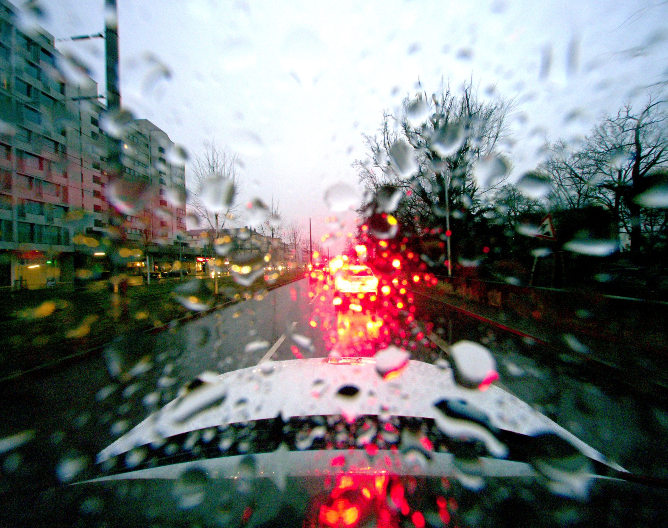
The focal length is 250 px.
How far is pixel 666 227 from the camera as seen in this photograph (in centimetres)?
589

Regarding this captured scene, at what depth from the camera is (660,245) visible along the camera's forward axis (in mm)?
5999

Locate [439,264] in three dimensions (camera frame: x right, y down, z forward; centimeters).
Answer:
(653, 15, 1614)

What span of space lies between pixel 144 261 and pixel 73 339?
4809 centimetres

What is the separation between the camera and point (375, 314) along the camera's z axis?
9.71 meters

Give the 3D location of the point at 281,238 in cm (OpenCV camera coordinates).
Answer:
(-491, -201, 2148)

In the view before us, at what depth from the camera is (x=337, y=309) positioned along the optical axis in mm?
9729

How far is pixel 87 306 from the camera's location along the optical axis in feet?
30.5

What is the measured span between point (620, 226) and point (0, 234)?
53.8m

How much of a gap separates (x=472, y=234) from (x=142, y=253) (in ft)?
189

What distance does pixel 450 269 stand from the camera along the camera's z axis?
12.6m

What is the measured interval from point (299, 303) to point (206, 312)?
3.33m

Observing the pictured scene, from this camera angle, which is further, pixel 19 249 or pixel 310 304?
pixel 19 249

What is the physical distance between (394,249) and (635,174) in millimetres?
20792

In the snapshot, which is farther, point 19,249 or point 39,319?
point 19,249

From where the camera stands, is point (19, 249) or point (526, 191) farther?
point (19, 249)

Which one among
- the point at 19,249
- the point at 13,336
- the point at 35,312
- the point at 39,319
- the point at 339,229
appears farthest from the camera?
the point at 339,229

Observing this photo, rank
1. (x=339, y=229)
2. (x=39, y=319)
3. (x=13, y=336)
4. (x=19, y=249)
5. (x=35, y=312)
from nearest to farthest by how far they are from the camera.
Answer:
(x=13, y=336), (x=39, y=319), (x=35, y=312), (x=19, y=249), (x=339, y=229)

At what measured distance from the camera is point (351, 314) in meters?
9.67

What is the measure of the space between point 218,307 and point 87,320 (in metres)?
3.29

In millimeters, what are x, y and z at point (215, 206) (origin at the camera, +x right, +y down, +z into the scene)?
(-5647, -2554, 11461)

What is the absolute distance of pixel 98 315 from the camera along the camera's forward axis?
7405mm

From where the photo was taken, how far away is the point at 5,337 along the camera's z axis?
5428mm
